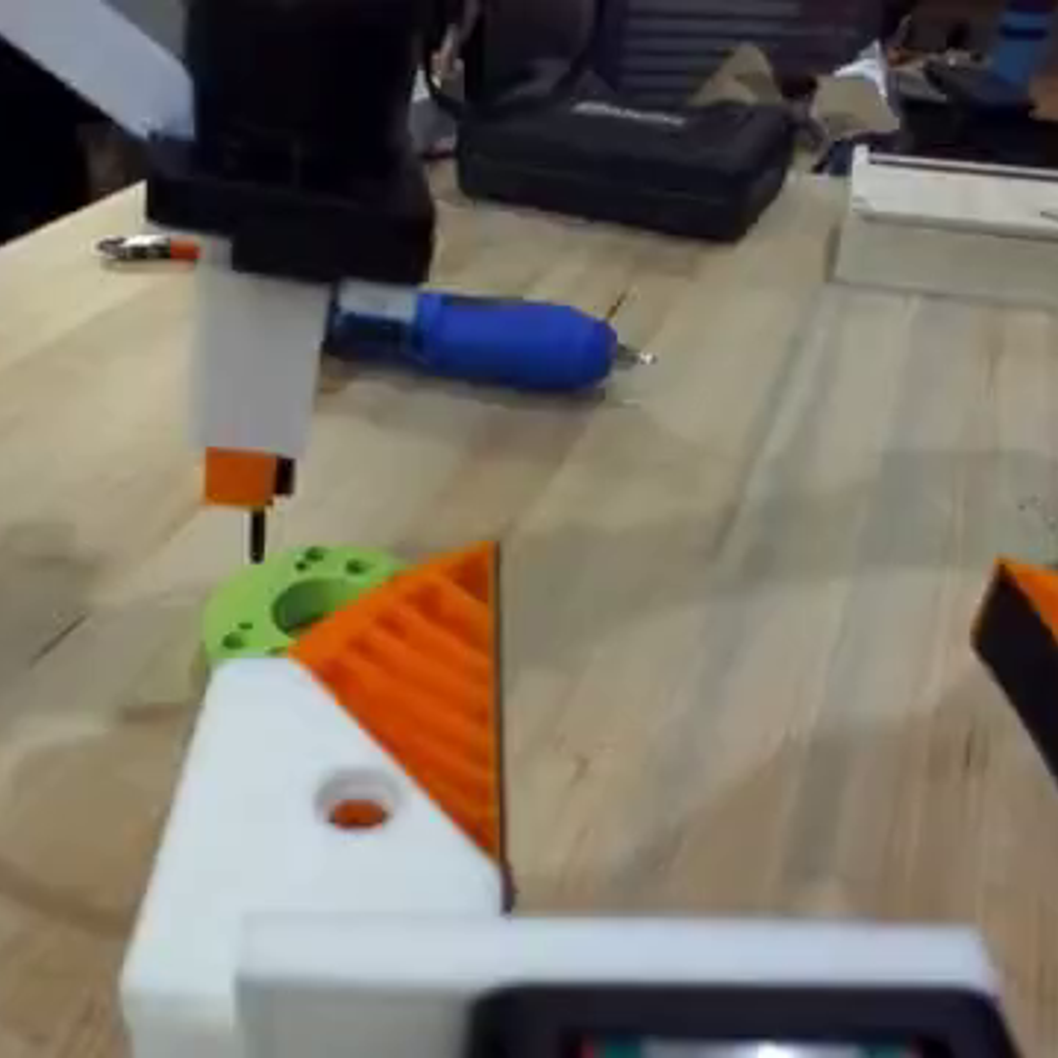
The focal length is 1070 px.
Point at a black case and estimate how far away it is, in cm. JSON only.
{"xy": [665, 171], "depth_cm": 76.2}
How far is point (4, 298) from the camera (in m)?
0.679
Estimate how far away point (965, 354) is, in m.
0.643
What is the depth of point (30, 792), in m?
0.360
